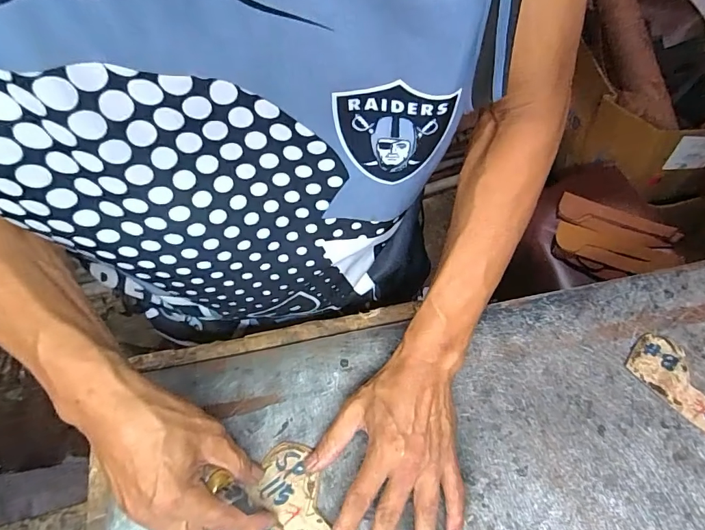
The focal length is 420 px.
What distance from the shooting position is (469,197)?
1.109ft

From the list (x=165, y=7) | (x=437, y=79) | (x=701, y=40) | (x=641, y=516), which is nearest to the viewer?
(x=165, y=7)

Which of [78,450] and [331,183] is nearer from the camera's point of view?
[331,183]

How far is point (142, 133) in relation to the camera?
21.8 centimetres

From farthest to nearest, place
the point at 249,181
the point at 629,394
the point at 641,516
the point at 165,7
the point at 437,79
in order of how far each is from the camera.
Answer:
the point at 629,394
the point at 641,516
the point at 249,181
the point at 437,79
the point at 165,7

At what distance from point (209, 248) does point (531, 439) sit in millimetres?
302

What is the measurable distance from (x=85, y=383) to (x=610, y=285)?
45.0 centimetres

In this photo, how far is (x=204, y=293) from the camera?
1.083 ft

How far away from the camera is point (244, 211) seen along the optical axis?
27.6cm

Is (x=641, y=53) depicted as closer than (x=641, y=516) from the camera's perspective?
No

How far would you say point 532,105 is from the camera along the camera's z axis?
295mm

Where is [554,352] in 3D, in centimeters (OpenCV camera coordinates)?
(19.4, 8.5, 37.9)

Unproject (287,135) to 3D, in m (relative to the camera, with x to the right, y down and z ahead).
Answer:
(-0.033, -0.069, 0.240)

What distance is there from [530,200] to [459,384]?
0.577 ft

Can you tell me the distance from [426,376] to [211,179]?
21.6 cm

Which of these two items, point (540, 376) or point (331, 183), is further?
point (540, 376)

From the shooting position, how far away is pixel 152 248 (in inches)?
10.80

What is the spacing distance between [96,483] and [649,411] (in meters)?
0.477

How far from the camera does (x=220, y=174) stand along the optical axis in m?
0.251

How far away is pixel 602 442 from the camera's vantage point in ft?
1.108

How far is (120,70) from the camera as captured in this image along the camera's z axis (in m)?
0.195

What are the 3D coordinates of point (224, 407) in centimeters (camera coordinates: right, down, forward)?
(-11.0, 12.8, 39.0)
